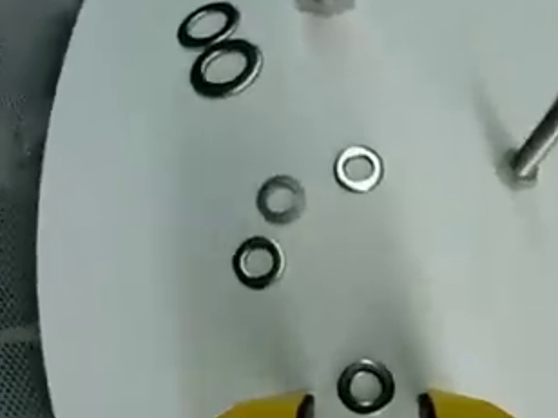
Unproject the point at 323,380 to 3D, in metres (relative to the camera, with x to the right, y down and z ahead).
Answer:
(0.013, 0.058, 0.121)

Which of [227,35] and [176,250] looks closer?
[176,250]

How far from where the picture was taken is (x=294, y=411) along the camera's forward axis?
0.314 ft

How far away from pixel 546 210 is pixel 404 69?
3.38 inches

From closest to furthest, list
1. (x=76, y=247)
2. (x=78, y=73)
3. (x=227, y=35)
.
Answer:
(x=76, y=247)
(x=227, y=35)
(x=78, y=73)

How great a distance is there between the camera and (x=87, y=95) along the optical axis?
193mm

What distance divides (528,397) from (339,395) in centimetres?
6.8

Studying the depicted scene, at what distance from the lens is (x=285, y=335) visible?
5.05 inches

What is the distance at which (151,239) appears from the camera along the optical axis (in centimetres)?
15.2

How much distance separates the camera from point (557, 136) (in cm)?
9.7

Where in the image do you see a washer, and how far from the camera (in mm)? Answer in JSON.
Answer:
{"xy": [365, 386], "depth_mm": 117}

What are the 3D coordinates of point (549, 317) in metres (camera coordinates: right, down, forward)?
(0.096, 0.039, 0.110)

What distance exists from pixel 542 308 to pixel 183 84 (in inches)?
7.23

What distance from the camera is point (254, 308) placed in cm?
13.4

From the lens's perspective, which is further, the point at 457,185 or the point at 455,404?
the point at 457,185

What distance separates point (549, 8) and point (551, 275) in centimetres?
15.8

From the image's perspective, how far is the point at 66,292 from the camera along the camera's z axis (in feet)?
0.505

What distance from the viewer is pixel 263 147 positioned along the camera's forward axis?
156mm
